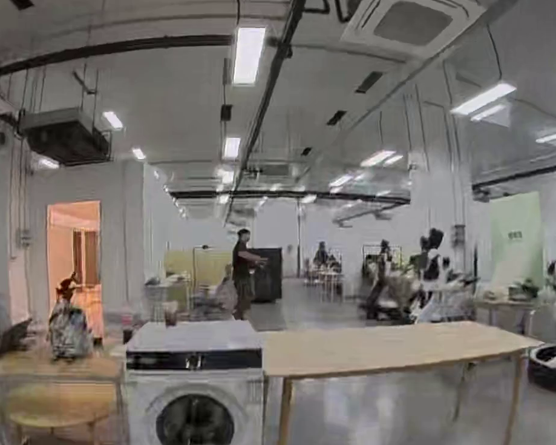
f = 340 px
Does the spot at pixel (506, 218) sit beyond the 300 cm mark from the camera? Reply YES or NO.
YES
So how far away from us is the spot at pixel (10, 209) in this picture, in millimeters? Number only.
4965
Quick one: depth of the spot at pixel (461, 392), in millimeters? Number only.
2307
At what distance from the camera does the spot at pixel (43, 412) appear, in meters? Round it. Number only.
1.28
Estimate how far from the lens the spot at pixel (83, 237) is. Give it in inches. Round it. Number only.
239
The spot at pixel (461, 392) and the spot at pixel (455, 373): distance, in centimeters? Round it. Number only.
121
